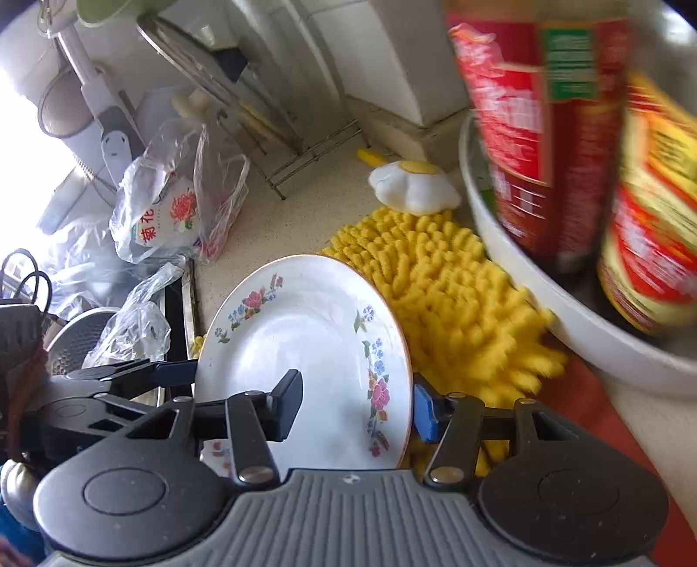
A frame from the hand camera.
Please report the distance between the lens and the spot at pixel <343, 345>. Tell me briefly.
It's about 153 millimeters away.

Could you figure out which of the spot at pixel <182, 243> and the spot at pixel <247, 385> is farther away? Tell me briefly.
The more distant is the spot at pixel <182, 243>.

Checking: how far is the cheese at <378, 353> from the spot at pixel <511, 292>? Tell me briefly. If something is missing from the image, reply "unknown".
unknown

